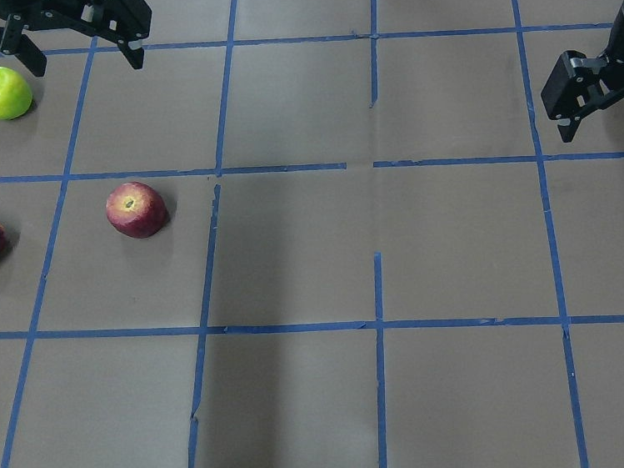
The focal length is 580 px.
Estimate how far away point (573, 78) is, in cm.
46.1
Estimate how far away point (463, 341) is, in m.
0.770
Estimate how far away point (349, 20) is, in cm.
99.6
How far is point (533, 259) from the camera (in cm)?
81.3
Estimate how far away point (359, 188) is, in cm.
86.8
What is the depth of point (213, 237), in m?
0.853
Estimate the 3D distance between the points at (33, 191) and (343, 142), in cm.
48.5
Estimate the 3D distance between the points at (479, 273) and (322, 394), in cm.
26.4
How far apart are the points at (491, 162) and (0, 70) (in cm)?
78.1
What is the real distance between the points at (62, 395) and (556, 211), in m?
0.721
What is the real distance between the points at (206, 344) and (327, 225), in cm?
23.1
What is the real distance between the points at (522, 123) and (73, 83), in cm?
74.4
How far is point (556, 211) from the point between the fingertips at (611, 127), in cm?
30.6
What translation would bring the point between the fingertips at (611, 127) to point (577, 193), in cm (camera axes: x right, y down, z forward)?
7.7, 7.3, 29.7
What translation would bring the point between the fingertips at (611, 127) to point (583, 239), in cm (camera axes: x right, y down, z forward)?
7.7, 13.6, 27.4
